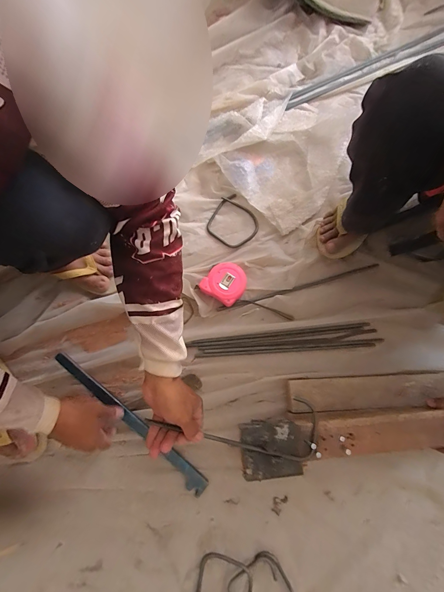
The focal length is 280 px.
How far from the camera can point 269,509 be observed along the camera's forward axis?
1.721ft

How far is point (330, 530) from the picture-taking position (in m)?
0.514

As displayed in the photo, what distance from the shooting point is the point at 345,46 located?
74.5cm

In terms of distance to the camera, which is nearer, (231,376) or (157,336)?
(157,336)

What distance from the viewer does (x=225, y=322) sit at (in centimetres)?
60.1

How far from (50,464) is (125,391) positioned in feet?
0.642

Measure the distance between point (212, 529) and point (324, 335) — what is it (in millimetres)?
426

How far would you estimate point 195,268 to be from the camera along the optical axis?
0.623 metres

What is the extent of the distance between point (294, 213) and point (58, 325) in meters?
0.584

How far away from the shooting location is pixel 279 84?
722 mm

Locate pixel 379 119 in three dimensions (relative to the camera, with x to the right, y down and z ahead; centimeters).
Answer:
(20.3, -22.6, 35.6)

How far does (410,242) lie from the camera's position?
596 mm

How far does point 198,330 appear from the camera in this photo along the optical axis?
59.6cm

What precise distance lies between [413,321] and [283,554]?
0.520 meters

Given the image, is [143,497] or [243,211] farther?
[243,211]

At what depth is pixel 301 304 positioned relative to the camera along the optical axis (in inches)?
23.91

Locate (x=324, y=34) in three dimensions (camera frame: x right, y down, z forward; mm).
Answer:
(280, -713, 755)

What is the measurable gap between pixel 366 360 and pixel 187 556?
0.508m

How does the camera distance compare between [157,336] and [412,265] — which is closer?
[157,336]

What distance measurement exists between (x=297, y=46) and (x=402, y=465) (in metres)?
1.050

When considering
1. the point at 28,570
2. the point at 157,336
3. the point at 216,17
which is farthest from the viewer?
the point at 216,17

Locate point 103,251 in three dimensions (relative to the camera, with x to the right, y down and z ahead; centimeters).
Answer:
(-26.0, -9.9, 61.1)

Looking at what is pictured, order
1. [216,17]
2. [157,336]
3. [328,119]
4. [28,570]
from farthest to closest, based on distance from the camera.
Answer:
[216,17] > [328,119] > [28,570] > [157,336]
